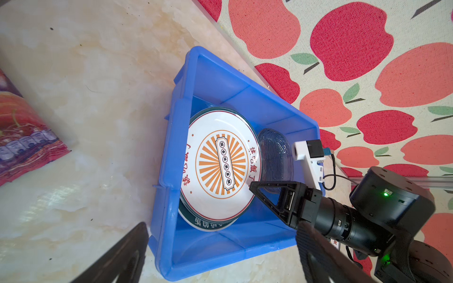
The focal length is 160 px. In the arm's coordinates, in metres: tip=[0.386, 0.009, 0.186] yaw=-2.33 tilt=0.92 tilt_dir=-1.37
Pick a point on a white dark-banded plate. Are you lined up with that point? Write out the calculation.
White dark-banded plate: pixel (204, 224)
Spot straight below the gripper: (173, 211)
Gap right in the picture ≈ 0.074 m
Gap up in the picture ≈ -0.033 m
Picture right, in the arm's axes = (cos(yaw), sin(yaw)) = (cos(-2.33), sin(-2.33)) = (-0.688, -0.725)
Picture up, in the arm's axes = (-sin(yaw), cos(yaw)) = (0.725, -0.688)
Move = gap right · picture right + gap up · picture up = 0.074 · (-0.688, -0.725) + (-0.033) · (0.725, -0.688) = (-0.075, -0.031) m
Target = tip + move = (0.386, 0.009) + (-0.075, -0.031) = (0.311, -0.022) m
Length of the move = √((-0.075)² + (-0.031)²) = 0.081 m
Lined up (within 0.02 m)? 0.081 ≥ 0.02, so no
